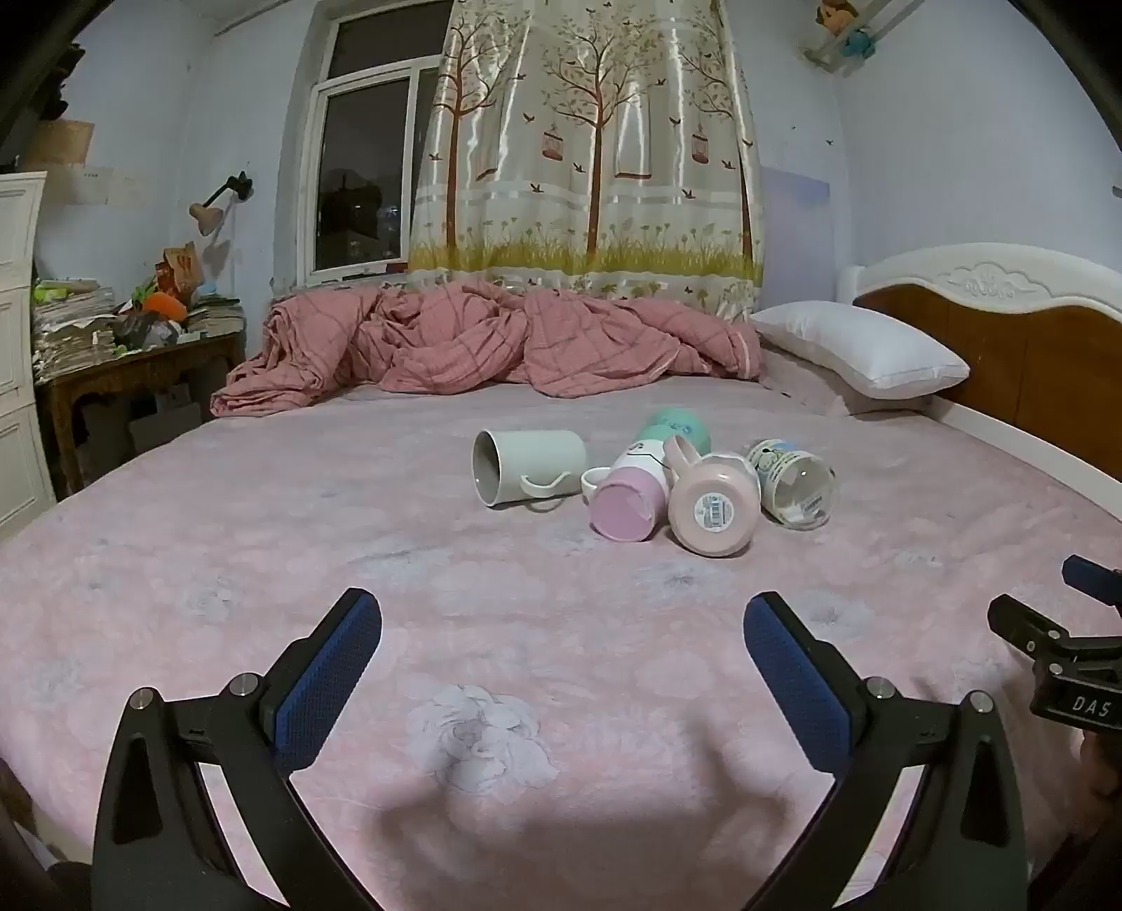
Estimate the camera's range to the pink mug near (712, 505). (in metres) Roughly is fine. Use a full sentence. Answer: Seen from the camera, the pink mug near (712, 505) lies at a depth of 0.35 m.
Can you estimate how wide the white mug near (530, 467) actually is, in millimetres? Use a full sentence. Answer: From the image, the width of the white mug near (530, 467) is estimated at 77 mm.
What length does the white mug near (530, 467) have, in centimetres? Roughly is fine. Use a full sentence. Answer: The true length of the white mug near (530, 467), not its pixel size, is 13 cm.
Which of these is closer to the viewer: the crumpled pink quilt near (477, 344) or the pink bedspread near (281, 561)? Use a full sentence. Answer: Looking at the crumpled pink quilt near (477, 344) and the pink bedspread near (281, 561), the camera sits closer to the pink bedspread.
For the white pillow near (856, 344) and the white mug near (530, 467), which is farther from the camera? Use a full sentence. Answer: For the white pillow near (856, 344) versus the white mug near (530, 467), the deeper object is the white pillow.
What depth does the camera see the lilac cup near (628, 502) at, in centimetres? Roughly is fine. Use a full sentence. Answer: The lilac cup near (628, 502) lies at roughly 38 cm from the camera.
